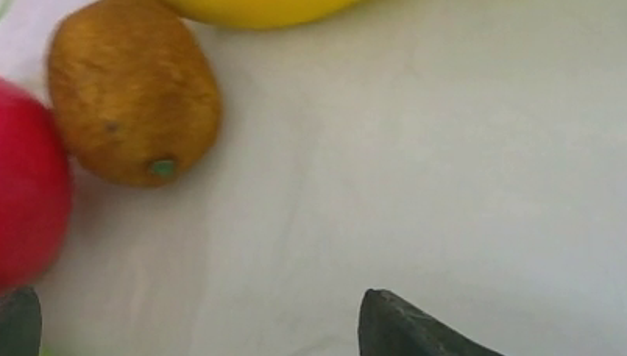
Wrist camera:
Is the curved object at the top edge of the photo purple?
No, the curved object at the top edge is yellow.
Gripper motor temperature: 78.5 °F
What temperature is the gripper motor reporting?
The gripper motor is reporting 78.5 °F.
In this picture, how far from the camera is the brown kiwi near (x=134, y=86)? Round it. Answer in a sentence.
The brown kiwi near (x=134, y=86) lies at roughly 20 cm from the camera.
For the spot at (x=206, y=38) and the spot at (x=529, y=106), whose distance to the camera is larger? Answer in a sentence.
Of the spot at (x=206, y=38) and the spot at (x=529, y=106), the one with the larger depth is the spot at (x=206, y=38).
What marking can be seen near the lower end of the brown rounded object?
A small green spot
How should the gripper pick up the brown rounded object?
Grip it gently around its sides
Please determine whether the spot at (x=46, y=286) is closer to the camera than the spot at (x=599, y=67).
no
